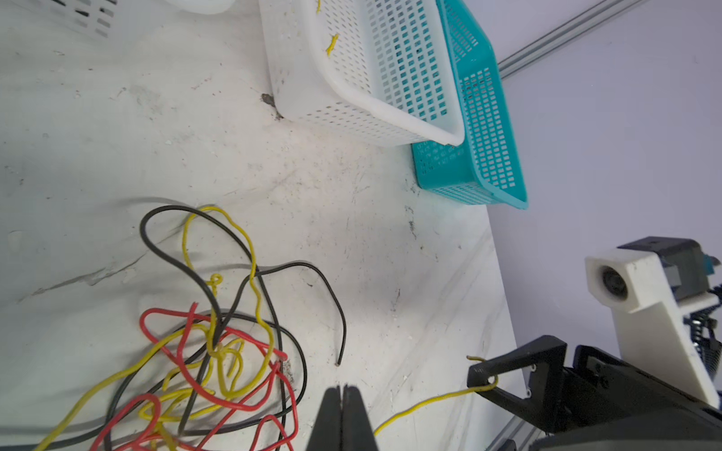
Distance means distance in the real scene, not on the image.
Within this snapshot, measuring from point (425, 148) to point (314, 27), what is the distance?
0.982ft

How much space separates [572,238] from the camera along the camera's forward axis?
69.0 centimetres

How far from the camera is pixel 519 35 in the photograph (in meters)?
0.713

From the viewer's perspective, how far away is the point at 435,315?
1.494 feet

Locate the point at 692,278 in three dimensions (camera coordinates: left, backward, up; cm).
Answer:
(-18.6, -18.1, -2.8)

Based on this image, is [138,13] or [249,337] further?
[249,337]

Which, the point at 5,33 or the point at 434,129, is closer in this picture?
the point at 5,33

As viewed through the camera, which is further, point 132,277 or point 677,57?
point 677,57

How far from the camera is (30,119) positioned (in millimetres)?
170

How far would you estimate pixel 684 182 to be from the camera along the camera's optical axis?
0.586m

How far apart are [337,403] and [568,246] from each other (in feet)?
2.513

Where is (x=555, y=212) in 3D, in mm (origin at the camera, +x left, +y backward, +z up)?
(-438, -716, 27)

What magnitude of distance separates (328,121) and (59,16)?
0.676 ft

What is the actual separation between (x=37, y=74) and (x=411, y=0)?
43.5cm

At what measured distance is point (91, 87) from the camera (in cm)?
19.7

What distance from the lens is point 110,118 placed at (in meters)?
0.201

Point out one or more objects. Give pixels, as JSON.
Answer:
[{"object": "yellow cable", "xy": [433, 400]}]

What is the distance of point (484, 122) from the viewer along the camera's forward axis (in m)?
0.653
